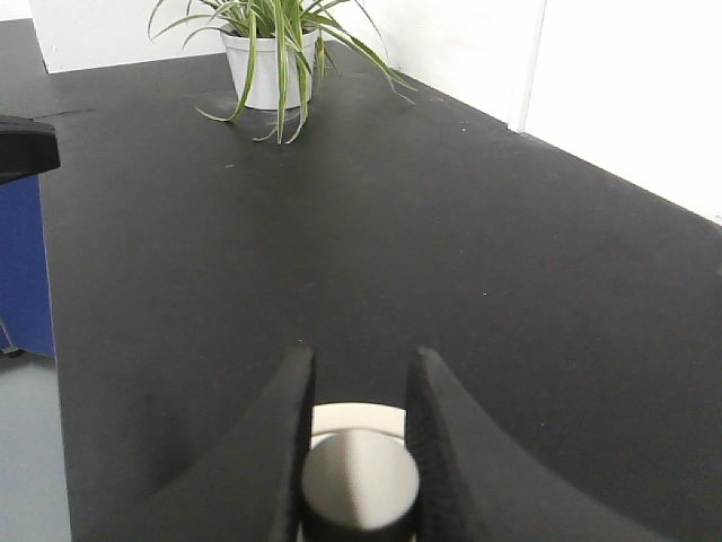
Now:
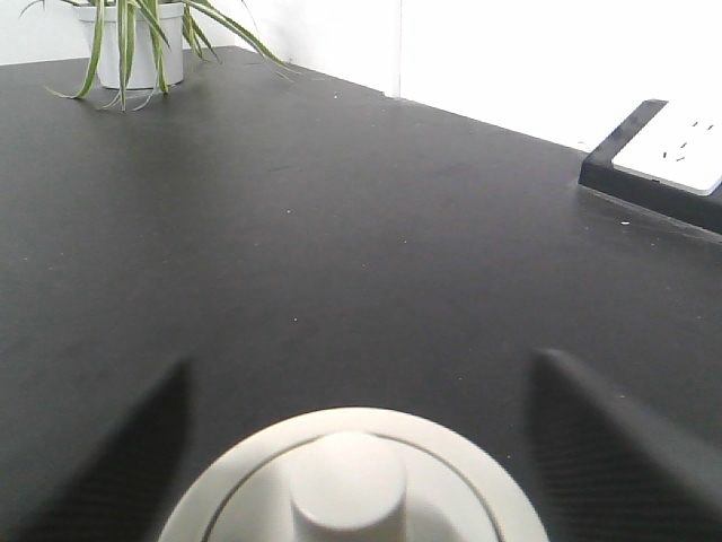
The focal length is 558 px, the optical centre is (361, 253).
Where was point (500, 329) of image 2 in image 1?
[705, 445]
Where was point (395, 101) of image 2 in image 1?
[523, 138]
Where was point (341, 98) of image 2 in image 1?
[470, 132]
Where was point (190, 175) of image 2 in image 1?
[378, 239]
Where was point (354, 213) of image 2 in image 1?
[541, 299]
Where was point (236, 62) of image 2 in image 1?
[349, 70]
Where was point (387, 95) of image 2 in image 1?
[512, 128]
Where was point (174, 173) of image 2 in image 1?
[363, 235]
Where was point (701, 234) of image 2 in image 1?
out of view
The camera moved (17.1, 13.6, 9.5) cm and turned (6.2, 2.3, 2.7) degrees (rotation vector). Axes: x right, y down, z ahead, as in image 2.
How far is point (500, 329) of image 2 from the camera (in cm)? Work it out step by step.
In image 1: (705, 445)
Lens distortion: small
Without the rotation = (705, 445) rotated by (-6.2, -2.3, -2.7) degrees = (699, 493)
Shift in x = 699 - 500 = 199 px
Pixels from centre = 699 - 361 = 338 px
Depth = (focal length · move right - pixels from centre · move ahead) / shift = (558 · 17.1 - 338 · 9.5) / 199 = (9541.8 - 3211) / 199 = 6330.8 / 199 = 31.8 cm
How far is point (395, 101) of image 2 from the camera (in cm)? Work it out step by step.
In image 1: (523, 138)
Lens distortion: small
Without the rotation = (523, 138) rotated by (-6.2, -2.3, -2.7) degrees = (492, 194)
Shift in x = 492 - 395 = 97 px
Pixels from centre = 492 - 361 = 131 px
Depth = (focal length · move right - pixels from centre · move ahead) / shift = (558 · 17.1 - 131 · 9.5) / 97 = (9541.8 - 1244.5) / 97 = 8297.3 / 97 = 85.5 cm
